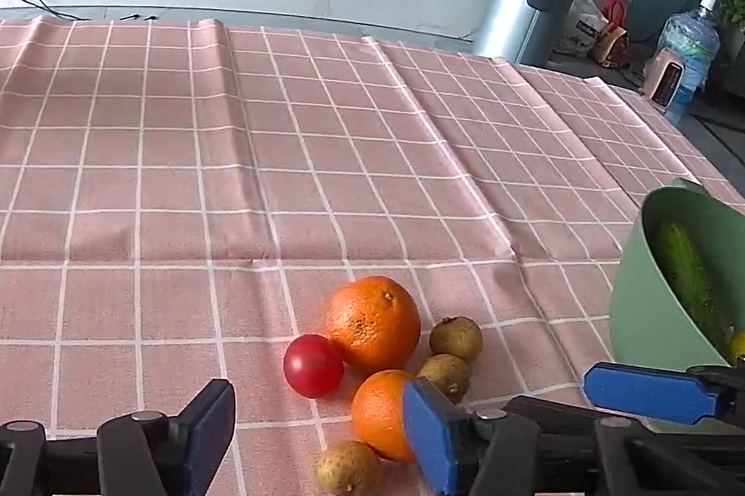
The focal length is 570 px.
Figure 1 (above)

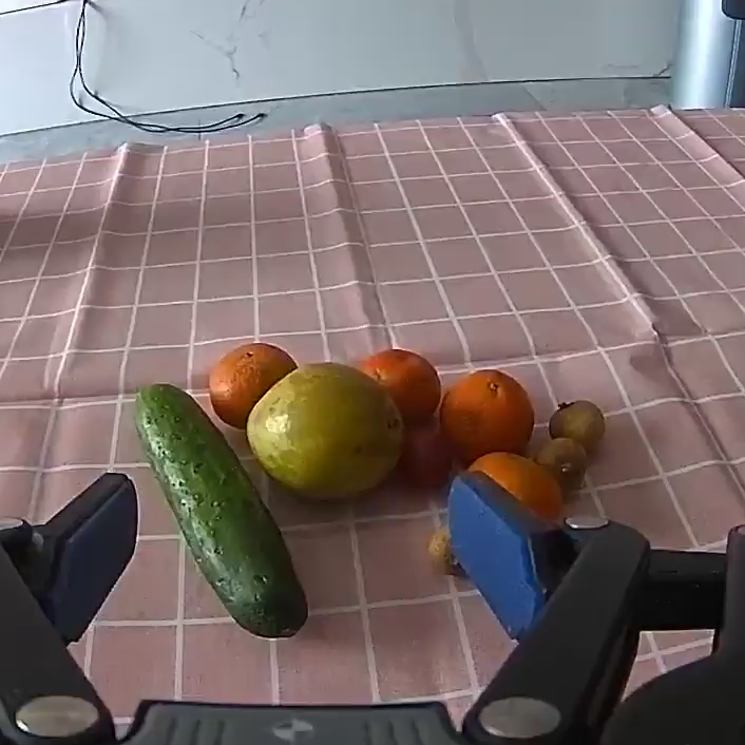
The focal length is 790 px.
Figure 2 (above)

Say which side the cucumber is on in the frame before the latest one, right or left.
right
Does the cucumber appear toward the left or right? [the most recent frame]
left
